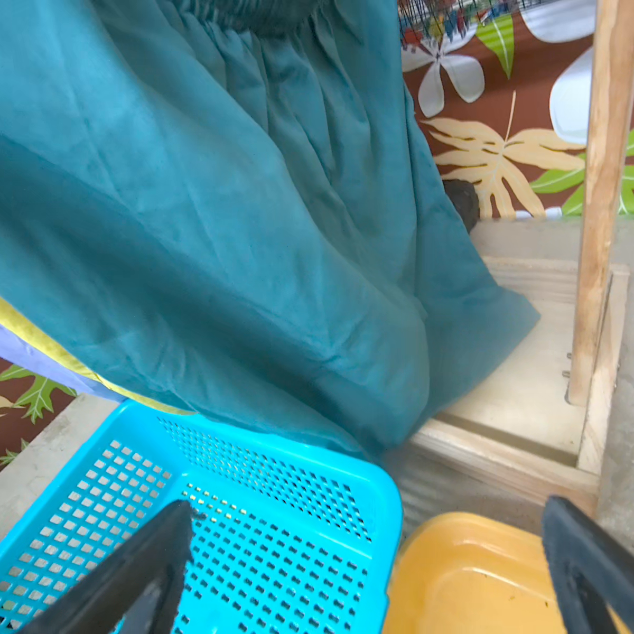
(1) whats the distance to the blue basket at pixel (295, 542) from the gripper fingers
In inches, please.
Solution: 11.6 inches
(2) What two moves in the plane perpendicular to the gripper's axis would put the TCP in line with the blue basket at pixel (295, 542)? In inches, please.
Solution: left: 2.7 inches / down: 9.6 inches
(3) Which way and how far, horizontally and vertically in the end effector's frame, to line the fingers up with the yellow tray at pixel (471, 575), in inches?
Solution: right: 3.1 inches / down: 7.9 inches
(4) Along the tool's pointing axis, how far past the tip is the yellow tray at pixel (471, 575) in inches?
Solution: 3.9 inches
